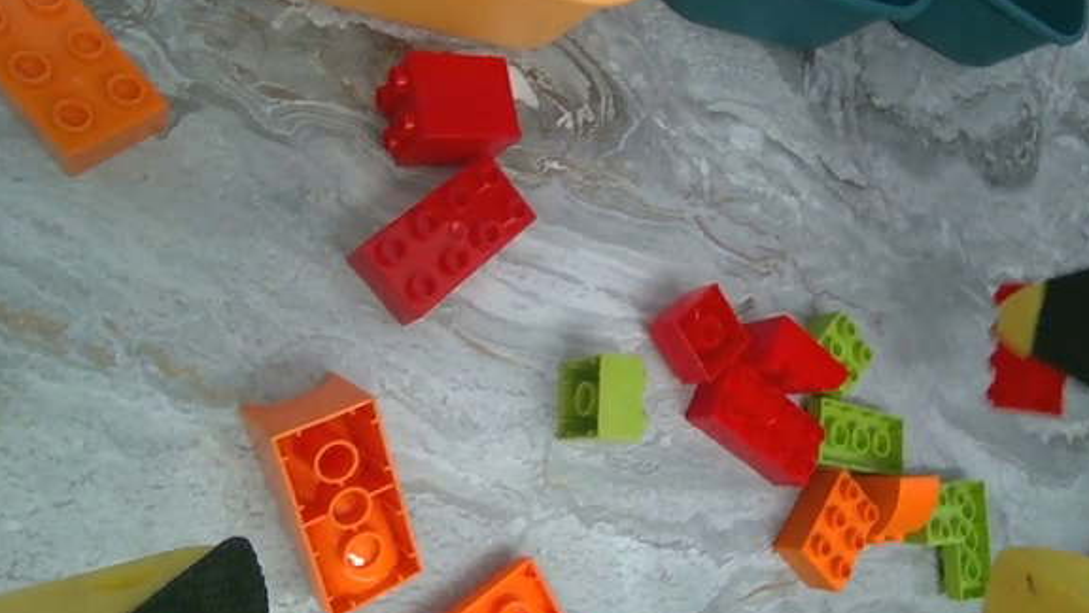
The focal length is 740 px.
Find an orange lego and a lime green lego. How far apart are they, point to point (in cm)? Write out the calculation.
Orange lego: at (61, 70), depth ≈ 21.0 cm
Lime green lego: at (604, 385), depth ≈ 27.5 cm
Gap in the image plane ≈ 18.3 cm
Depth gap = 27.5 − 21.0 = 6.5 cm
Distance = √(gap in the image plane² + depth gap²) = √(18.3² + 6.5²) = 19.4 cm
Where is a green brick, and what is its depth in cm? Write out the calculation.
Position in the image: (864, 439)
Opposite edges: (858, 472), (861, 407)
Apparent size = √((861 − 858)² + (472 − 407)²) = 65 px
Real size ≈ 3.3 cm
Distance = focal length × real size ÷ apparent size = 740 × 3.3 ÷ 65 = 37.6 cm
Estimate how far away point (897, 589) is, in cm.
38.7
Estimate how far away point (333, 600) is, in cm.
22.7
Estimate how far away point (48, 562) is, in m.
0.20
